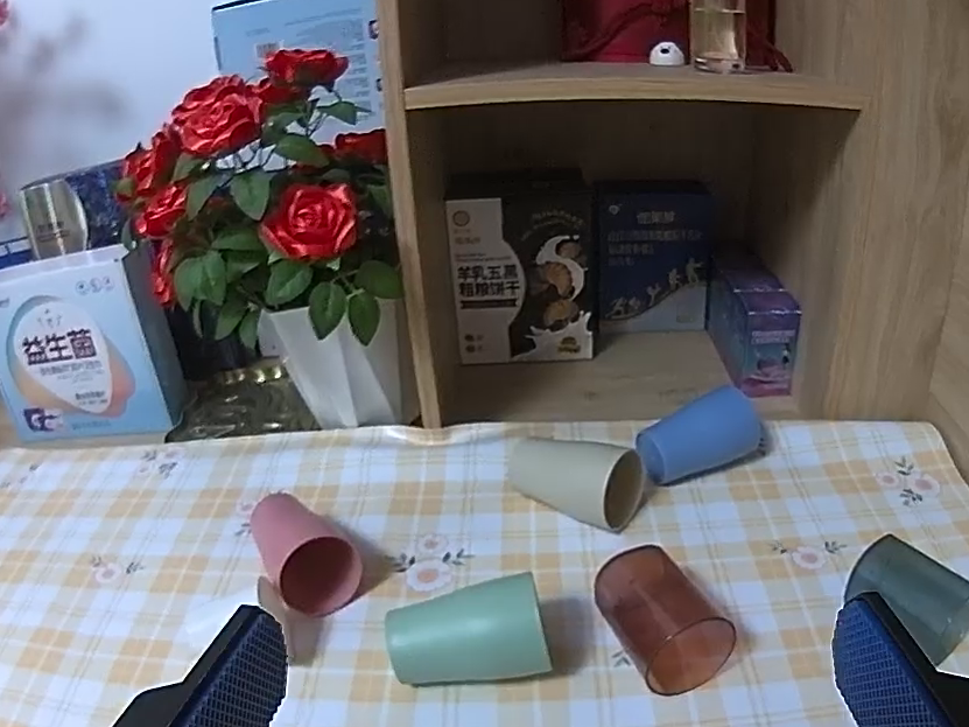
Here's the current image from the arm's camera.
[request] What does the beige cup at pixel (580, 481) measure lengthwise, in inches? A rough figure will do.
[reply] Around 5 inches long.
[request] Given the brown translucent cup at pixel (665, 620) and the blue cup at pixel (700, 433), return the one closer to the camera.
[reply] Closer: the brown translucent cup
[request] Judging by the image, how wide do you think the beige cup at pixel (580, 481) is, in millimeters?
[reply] Maybe 67 millimeters.
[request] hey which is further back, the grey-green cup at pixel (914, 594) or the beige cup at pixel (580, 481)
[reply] The beige cup is the more distant one.
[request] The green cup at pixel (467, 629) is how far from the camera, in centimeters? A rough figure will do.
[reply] I'd say 46 centimeters.
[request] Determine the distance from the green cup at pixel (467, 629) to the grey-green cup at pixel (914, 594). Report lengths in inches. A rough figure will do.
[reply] About 12 inches apart.
